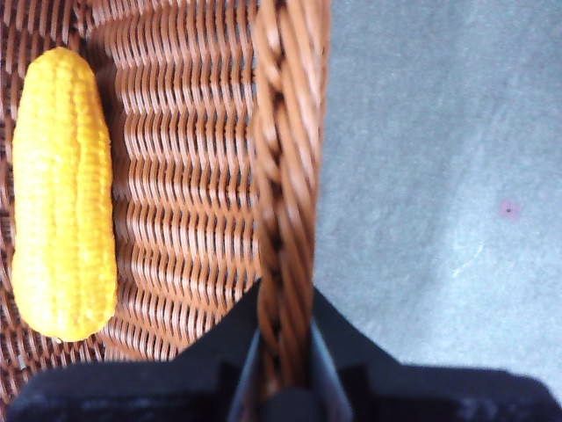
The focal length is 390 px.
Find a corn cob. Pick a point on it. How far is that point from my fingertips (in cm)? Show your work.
Where the fingertips would meet: pixel (291, 305), depth: about 12.3 cm
Corn cob: pixel (61, 192), depth: about 19.1 cm
Forward = object depth - fingertip depth = 19.1 - 12.3 = 6.8 cm
Right of the fingertips: about -11.0 cm
Down from the fingertips: about -3.8 cm
Straight-line distance = sqrt(forward^2 + right^2 + down^2) = sqrt(6.8^2 + (-11.0)^2 + (-3.8)^2) = 13.5 cm
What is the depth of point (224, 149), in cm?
17.7
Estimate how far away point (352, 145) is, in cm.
23.8
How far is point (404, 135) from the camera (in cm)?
23.1
